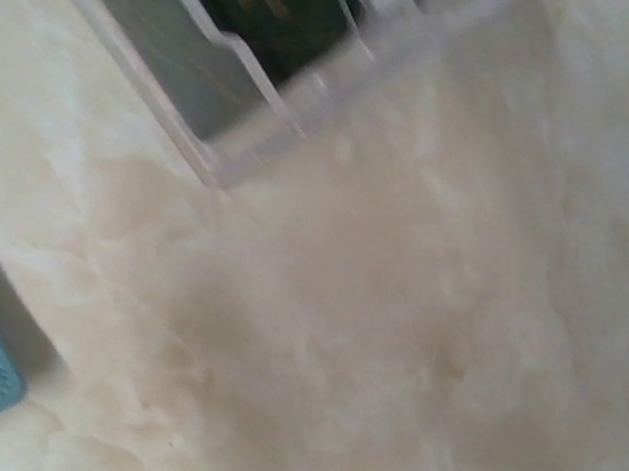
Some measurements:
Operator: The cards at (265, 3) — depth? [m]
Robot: 0.144 meters
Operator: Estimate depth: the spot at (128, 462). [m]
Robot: 0.170 meters
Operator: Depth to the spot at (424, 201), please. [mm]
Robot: 195 millimeters
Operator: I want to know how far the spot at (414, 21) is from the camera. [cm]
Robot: 13.5 centimeters
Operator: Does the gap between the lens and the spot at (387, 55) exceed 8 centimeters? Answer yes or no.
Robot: yes
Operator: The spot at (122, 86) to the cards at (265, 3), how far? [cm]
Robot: 5.0 centimeters
